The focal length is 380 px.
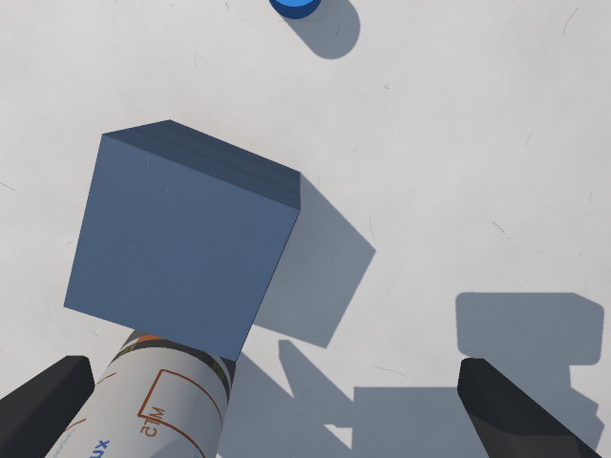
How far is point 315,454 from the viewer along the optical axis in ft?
0.72

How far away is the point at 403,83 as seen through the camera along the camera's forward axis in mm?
152

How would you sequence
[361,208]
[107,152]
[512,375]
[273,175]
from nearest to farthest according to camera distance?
1. [107,152]
2. [273,175]
3. [361,208]
4. [512,375]

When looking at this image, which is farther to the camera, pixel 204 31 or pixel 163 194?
pixel 204 31

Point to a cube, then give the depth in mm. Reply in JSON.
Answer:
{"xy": [181, 236], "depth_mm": 111}

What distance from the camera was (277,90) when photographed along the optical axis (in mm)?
152

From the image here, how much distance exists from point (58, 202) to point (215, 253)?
9.9 cm

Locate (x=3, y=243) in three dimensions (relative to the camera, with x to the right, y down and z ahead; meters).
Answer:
(-0.138, 0.007, 0.173)

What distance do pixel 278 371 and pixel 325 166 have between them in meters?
0.11

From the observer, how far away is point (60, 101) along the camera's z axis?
15.2 centimetres

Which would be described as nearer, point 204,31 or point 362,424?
point 204,31

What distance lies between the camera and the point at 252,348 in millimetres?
194

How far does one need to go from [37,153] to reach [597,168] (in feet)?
0.78

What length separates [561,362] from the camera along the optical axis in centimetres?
20.0

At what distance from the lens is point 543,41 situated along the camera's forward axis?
5.80 inches

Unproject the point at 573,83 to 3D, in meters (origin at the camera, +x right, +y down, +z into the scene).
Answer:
(0.108, -0.059, 0.153)

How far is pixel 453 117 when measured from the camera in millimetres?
157

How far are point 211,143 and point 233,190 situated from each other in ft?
0.15
